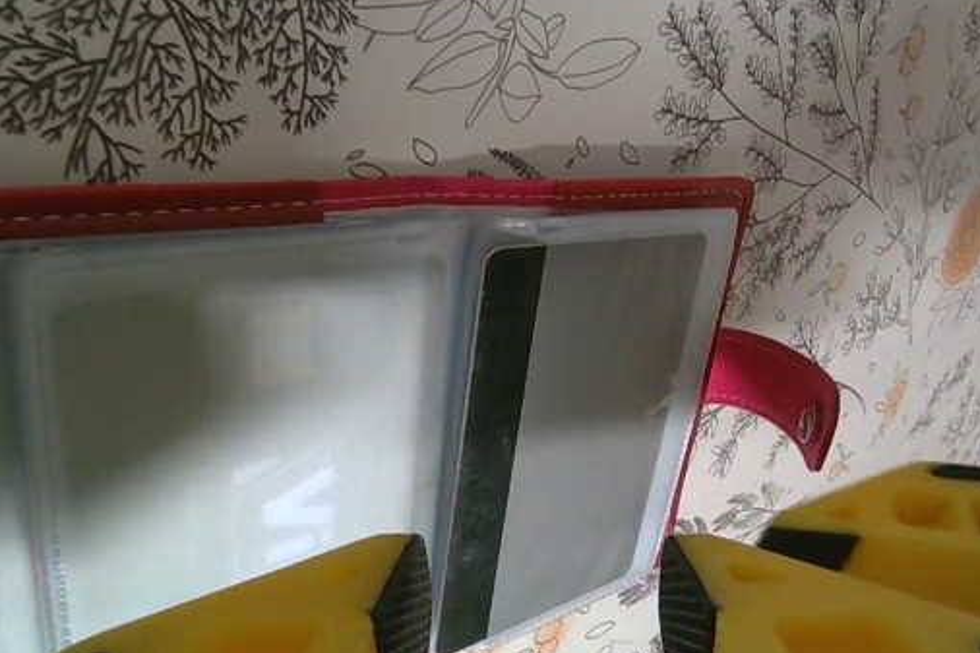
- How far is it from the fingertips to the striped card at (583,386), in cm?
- approx 5.7 centimeters
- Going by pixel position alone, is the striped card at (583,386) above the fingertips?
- yes
